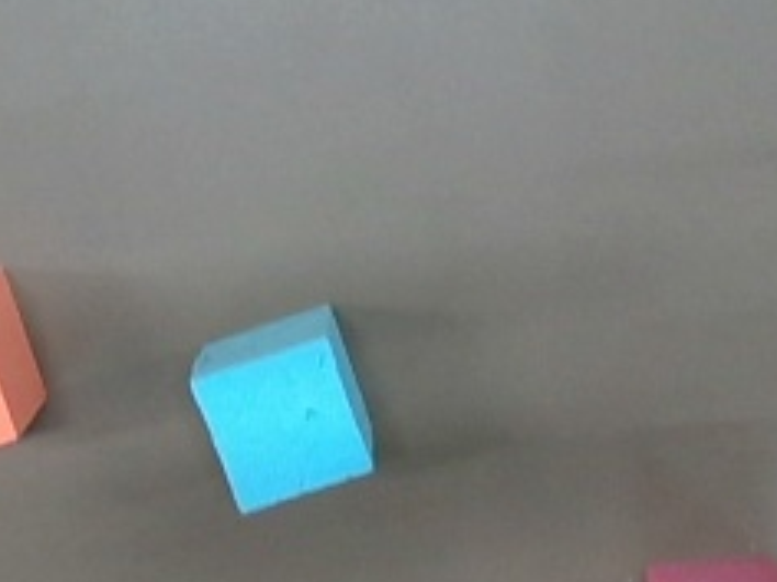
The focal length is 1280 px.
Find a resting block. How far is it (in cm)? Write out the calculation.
Position in the image: (281, 396)
Endpoints: (213, 434), (357, 386)
Apparent span = sqrt((357 - 213)^2 + (434 - 386)^2) = 152 px
Physical span ≈ 6.0 cm
Depth = focal length * physical span / apparent span = 1280 * 6.0 / 152 = 50.5 cm
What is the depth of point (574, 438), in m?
0.571
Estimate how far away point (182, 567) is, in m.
0.584
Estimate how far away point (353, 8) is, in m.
0.529
